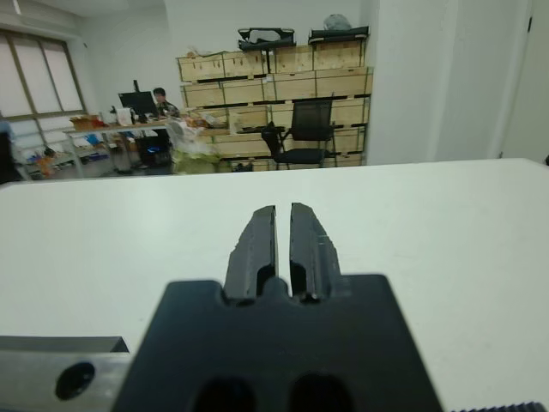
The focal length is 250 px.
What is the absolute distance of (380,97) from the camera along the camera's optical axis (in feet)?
8.123

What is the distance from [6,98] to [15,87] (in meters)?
0.233

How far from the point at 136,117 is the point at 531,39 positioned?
4.345m

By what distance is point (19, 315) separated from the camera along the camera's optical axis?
0.224 meters

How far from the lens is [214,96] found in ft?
9.407

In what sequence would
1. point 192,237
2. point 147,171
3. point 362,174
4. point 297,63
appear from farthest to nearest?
point 147,171 → point 297,63 → point 362,174 → point 192,237

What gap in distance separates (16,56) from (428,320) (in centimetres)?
584.6

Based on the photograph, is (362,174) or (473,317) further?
(362,174)

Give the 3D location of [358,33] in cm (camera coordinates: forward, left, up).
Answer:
(245.7, -72.4, 181.9)

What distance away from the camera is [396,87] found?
2415mm

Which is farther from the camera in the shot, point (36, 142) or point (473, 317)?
point (36, 142)

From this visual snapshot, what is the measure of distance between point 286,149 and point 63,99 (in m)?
4.289

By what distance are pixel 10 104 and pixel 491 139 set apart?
20.298 ft

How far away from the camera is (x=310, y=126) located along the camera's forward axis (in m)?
2.433

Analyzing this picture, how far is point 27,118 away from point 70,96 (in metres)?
0.838

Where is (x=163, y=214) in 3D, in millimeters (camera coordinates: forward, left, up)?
(425, 201, 10)

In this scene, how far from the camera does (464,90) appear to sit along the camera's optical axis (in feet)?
7.553

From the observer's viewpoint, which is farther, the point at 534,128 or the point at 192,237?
the point at 534,128

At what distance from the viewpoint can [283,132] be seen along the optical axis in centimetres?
256.0

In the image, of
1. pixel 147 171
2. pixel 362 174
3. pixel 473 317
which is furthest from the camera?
pixel 147 171

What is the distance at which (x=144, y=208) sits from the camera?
18.01 inches

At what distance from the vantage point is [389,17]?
2215 mm

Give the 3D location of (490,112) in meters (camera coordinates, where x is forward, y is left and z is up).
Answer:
(2.326, -1.916, 1.005)
